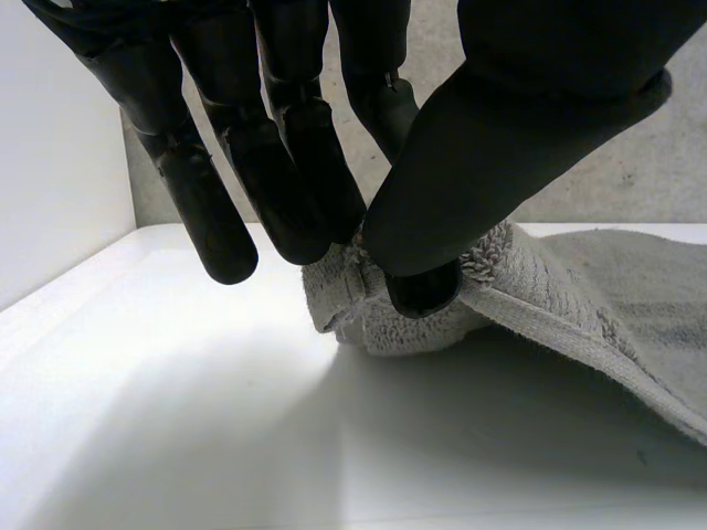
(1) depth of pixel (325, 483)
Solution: Estimated at 7.2in.
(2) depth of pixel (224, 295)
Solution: Estimated at 14.9in.
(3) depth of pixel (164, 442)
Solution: Estimated at 8.2in.
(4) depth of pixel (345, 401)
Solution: Estimated at 9.3in.
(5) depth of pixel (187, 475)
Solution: Estimated at 7.4in.
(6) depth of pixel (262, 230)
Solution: Estimated at 24.4in.
